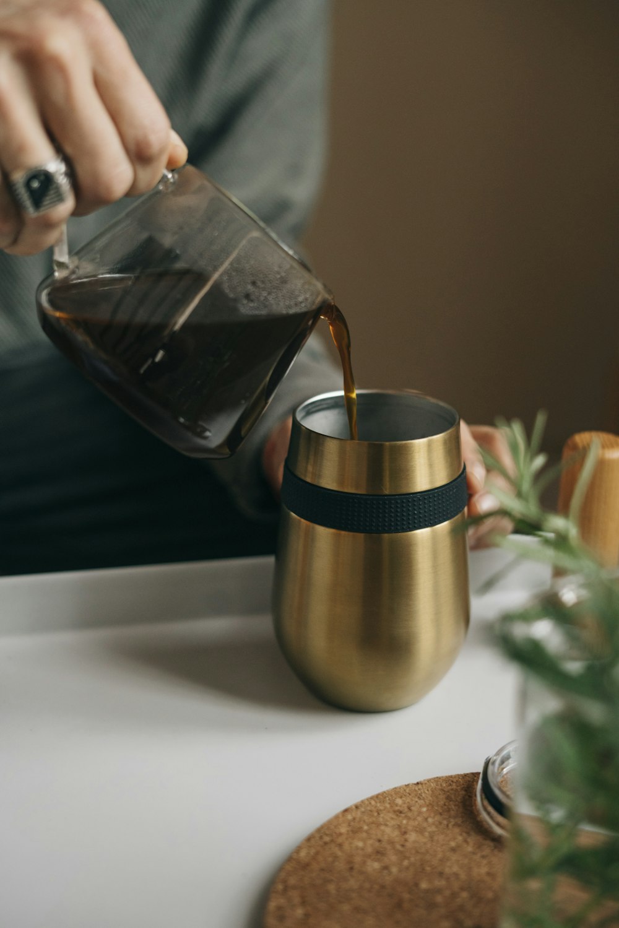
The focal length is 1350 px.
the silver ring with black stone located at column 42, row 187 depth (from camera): 21.0 inches
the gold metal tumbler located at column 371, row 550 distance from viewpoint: 21.0 inches
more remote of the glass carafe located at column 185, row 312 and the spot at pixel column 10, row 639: The spot at pixel column 10, row 639
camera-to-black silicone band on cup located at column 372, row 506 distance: 20.9 inches
